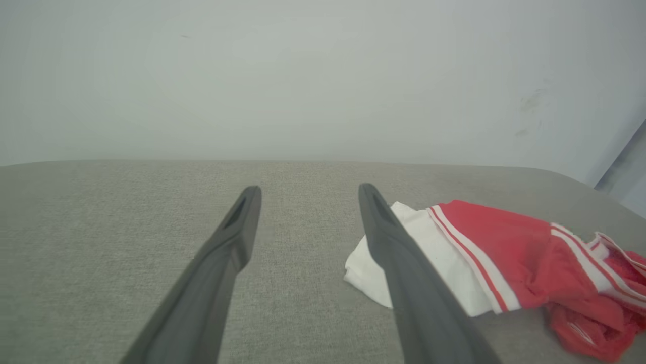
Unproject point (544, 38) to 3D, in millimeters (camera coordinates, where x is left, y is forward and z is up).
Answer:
(-531, 552, 322)

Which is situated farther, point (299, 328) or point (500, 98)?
point (500, 98)

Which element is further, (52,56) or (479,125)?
(479,125)

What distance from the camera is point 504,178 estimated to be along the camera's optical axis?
17.40 inches

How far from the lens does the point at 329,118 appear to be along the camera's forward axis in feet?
1.84

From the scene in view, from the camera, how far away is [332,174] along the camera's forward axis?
14.91 inches

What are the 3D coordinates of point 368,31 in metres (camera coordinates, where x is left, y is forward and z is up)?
(-0.095, 0.484, 0.284)

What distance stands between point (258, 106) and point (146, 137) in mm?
244

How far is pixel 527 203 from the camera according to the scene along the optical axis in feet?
1.19

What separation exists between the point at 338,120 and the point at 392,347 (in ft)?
1.53

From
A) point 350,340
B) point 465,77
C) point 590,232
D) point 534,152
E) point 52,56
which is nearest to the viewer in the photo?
point 350,340

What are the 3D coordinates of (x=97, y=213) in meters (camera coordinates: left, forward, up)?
(0.235, 0.250, -0.041)

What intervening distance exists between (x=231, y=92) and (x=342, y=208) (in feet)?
1.15

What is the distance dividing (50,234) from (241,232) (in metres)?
0.27

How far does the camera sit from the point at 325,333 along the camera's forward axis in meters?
0.17

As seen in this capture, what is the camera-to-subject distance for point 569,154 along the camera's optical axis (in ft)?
2.50

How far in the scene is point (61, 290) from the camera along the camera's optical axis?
17.6cm

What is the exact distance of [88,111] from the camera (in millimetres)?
469

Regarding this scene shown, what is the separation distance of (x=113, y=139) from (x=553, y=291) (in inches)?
27.75

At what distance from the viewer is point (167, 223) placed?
249 mm

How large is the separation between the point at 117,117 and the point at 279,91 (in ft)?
1.08

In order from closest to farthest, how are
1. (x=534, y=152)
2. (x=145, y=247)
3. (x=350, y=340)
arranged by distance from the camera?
(x=350, y=340), (x=145, y=247), (x=534, y=152)

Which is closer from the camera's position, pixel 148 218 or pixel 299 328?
pixel 299 328
